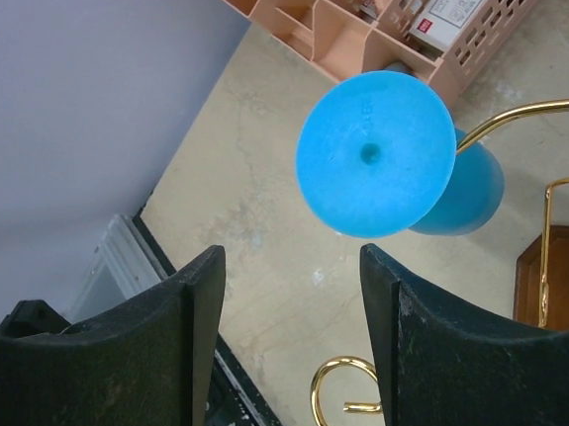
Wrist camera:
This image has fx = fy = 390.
Q1. Can you tell how far the spot at (169, 356) is from the camera, in cm?
A1. 8.4 centimetres

Q2. Taking the spot at (484, 167) as the closer one, how much farther is the spot at (166, 251), in cm?
A2. 42.5 centimetres

Q3. Need the closer of the spot at (442, 50) and the spot at (163, 124) to the camera.
A3. The spot at (442, 50)

Q4. Let me know the depth of the spot at (276, 207). Measure in cm.
A4. 53.6 centimetres

Q5. Could you estimate how far the spot at (77, 165) is from the camera, in cm?
A5. 61.2 centimetres

Q6. Between the spot at (169, 356) and the spot at (166, 251), how far is it, in cm?
A6. 60.6 centimetres

